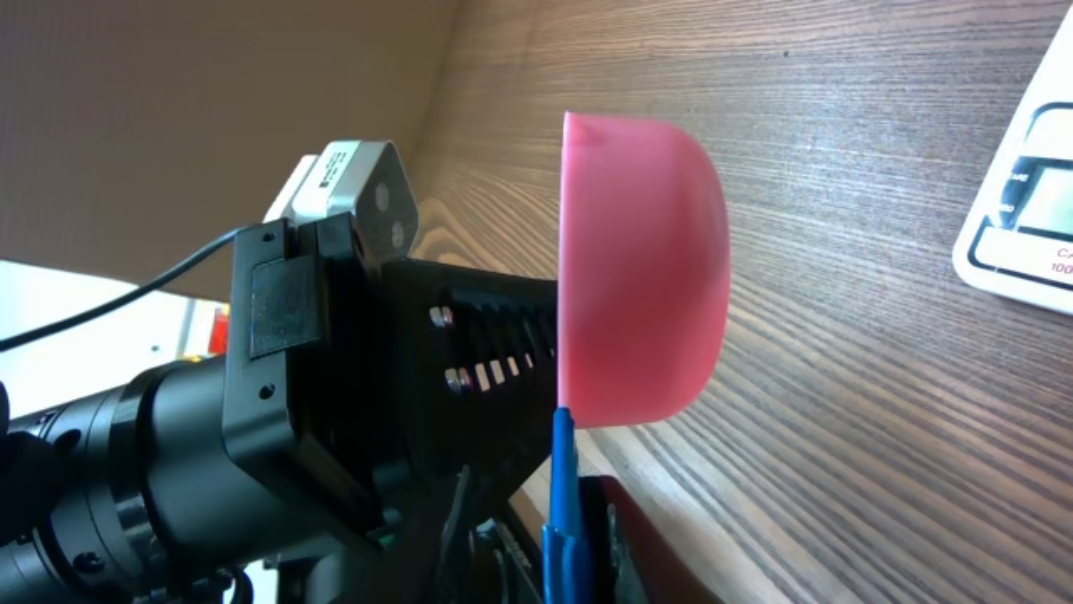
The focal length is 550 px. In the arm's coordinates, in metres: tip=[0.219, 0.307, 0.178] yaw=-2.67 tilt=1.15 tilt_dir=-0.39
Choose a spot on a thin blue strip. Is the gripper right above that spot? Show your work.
Thin blue strip: at (562, 502)
Going straight down, the gripper lands at: (954, 497)
Error right in the picture ≈ 0.015 m (measured in the arm's xy plane; from this camera angle, the point appears left of the landing spot)
Error up in the picture ≈ 0.000 m
Picture right, in the arm's axes = (cos(yaw), sin(yaw)) = (cos(-2.67), sin(-2.67)) = (-0.891, -0.454)
Picture up, in the arm's axes = (-sin(yaw), cos(yaw)) = (0.454, -0.891)
Move = error right · picture right + error up · picture up = 0.015 · (-0.891, -0.454) + 0.000 · (0.454, -0.891) = (-0.013, -0.007) m
Target = tip + move = (0.219, 0.307) + (-0.013, -0.007) = (0.206, 0.300) m
Distance to move = √((-0.013)² + (-0.007)²) = 0.015 m
Lined up (within 0.02 m)? 0.015 < 0.02, so yes
